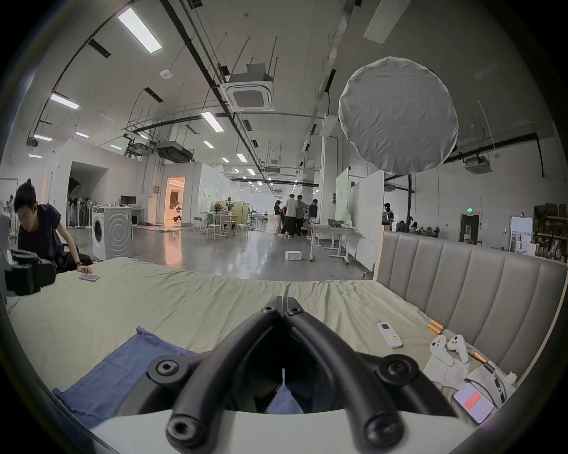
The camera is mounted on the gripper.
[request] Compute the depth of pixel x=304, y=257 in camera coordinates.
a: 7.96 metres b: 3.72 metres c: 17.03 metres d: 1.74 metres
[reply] b
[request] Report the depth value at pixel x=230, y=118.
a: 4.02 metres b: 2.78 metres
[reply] a
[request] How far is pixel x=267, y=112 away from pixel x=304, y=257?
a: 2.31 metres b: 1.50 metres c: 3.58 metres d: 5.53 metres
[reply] d
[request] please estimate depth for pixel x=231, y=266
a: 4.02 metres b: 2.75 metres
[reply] b
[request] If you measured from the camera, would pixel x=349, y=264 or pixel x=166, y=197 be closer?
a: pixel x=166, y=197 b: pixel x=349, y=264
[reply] b
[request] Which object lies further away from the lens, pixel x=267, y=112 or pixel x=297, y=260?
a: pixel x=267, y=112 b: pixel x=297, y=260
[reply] a
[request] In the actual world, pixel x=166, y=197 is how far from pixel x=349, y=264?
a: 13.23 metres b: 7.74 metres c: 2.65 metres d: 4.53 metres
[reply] b
